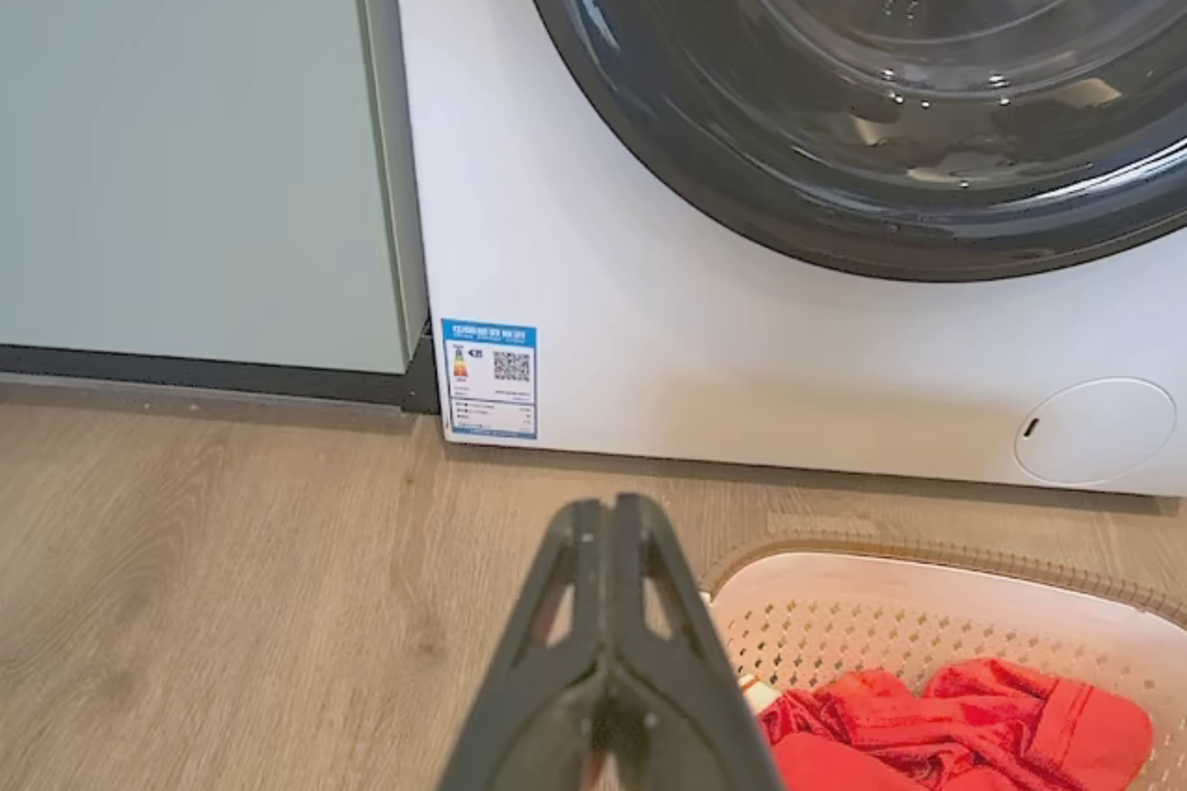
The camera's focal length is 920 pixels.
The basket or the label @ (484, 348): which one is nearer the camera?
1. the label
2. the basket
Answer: 2
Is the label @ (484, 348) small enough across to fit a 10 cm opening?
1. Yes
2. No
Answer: 1
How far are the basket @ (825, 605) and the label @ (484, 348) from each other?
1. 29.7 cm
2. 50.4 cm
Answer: 1
